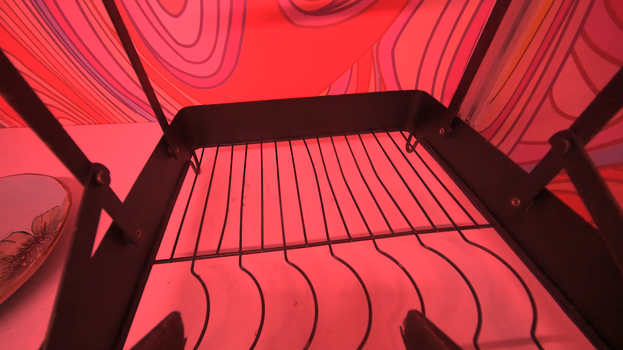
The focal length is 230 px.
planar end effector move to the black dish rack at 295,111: left: 3 mm / up: 48 mm
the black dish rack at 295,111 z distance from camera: 264 mm
